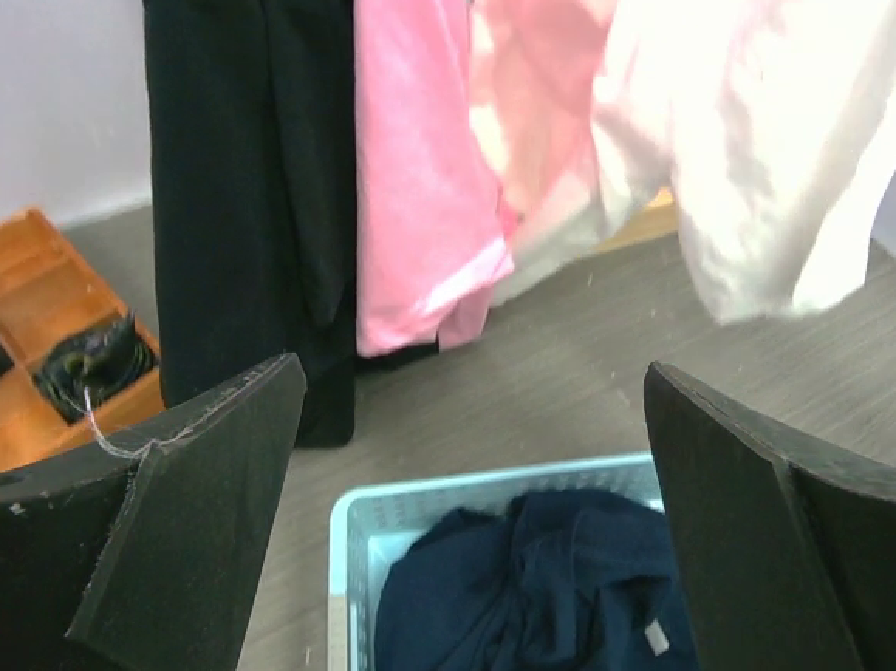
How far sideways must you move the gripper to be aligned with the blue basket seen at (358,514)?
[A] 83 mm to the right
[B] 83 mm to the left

[B] 83 mm to the left

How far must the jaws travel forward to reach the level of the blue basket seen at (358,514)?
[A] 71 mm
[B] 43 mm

[A] 71 mm

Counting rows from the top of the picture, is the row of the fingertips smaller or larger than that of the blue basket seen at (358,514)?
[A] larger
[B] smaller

[B] smaller

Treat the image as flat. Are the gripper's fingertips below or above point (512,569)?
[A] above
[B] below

[A] above

